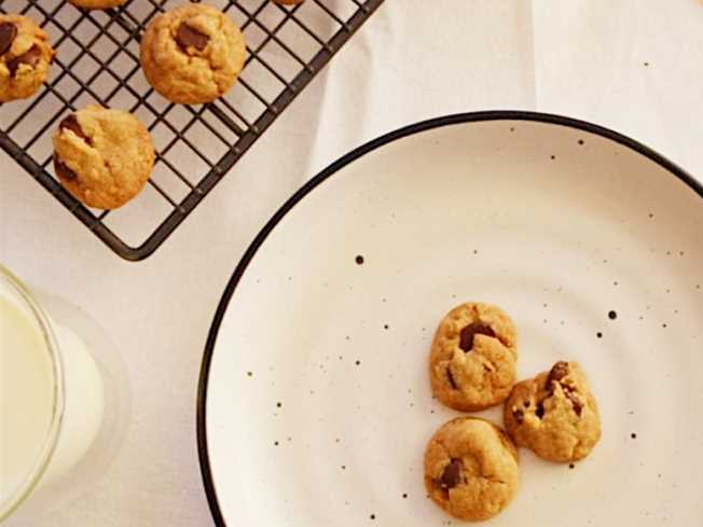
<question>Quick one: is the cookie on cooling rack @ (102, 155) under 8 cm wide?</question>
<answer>yes</answer>
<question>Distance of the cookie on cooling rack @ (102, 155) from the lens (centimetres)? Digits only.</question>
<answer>59.8</answer>
